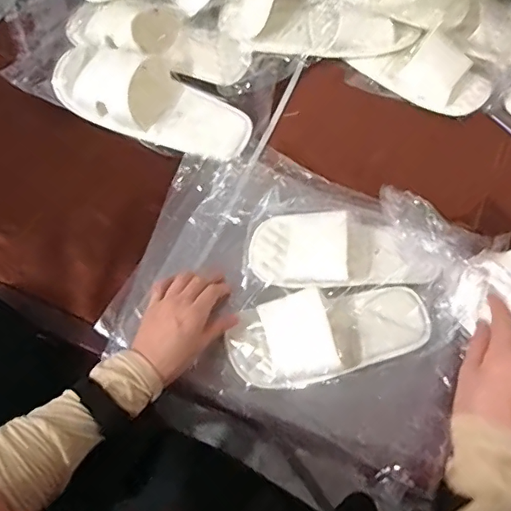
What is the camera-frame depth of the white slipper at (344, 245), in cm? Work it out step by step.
Opposite edges: (249, 268), (438, 261)
Actual size parallel to the image plane ≈ 22.8 cm
Size in the image = √((438 − 249)² + (268 − 261)²) = 189 px
Focal length ≈ 500 px
Distance from the camera = focal length × actual size / size in the image = 500 × 22.8 / 189 = 60.3 cm
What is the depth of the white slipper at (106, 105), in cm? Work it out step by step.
Opposite edges: (56, 64), (247, 143)
Actual size parallel to the image plane ≈ 27.9 cm
Size in the image = √((247 − 56)² + (143 − 64)²) = 207 px
Distance from the camera = focal length × actual size / size in the image = 500 × 27.9 / 207 = 67.4 cm
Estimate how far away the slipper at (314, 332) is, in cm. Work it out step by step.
Opposite edges: (230, 363), (420, 299)
Actual size parallel to the image plane ≈ 22.5 cm
Size in the image = √((420 − 230)² + (363 − 299)²) = 200 px
Distance from the camera = focal length × actual size / size in the image = 500 × 22.5 / 200 = 56.2 cm
